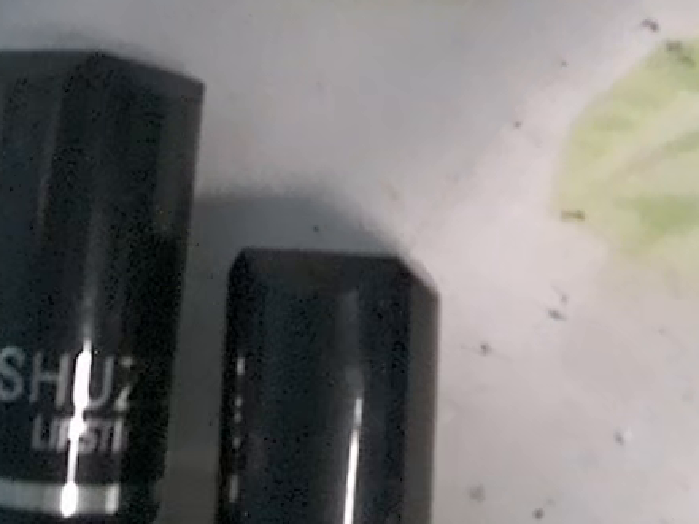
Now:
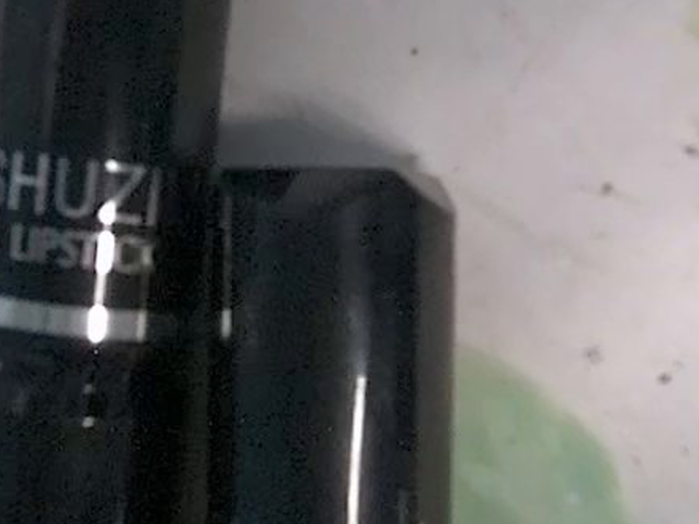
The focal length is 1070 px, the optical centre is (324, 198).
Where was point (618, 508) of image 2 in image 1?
out of view
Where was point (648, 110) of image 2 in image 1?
[518, 280]
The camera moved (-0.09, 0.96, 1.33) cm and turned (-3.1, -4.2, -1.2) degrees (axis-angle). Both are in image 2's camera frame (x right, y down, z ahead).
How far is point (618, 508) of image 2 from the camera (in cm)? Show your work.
In image 1: out of view, so can't triangulate
Estimated depth ≈ 9.4 cm
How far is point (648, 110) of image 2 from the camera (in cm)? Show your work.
In image 1: (518, 280)
Lens distortion: small
Corrected for the turn = (518, 280) rotated by (3.1, 4.2, 1.2) degrees = (598, 228)
Shift in y = 228 - 110 = 118 px
Pixels from centre = 228 - 198 = 30 px
Depth = (focal length × move down - pixels from centre × move ahead) / shift = (1070 × 0.96 - 30 × 1.33) / 118 = (1027.2 - 39.9) / 118 = 987.3 / 118 = 8.4 cm
